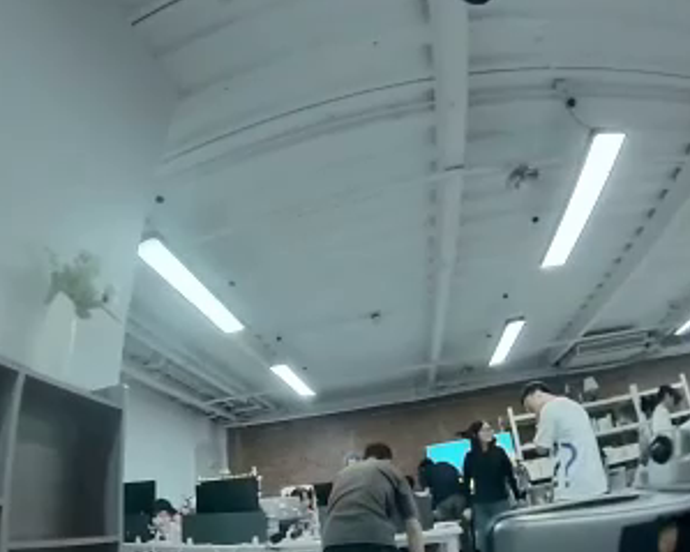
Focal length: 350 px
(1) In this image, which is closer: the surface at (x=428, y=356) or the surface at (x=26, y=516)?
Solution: The surface at (x=26, y=516)
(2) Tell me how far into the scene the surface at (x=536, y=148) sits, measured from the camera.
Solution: 7.4 ft
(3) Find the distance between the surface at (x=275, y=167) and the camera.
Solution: 7.3 ft
